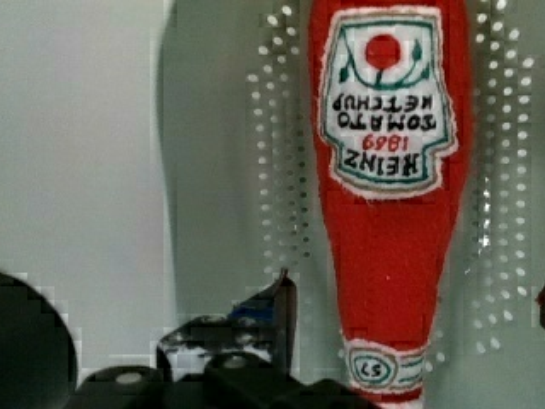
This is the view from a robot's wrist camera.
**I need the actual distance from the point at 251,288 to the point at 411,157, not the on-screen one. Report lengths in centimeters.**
9.2 cm

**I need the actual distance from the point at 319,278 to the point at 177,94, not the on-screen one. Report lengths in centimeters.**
9.5 cm

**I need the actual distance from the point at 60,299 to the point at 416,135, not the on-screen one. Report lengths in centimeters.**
16.6 cm

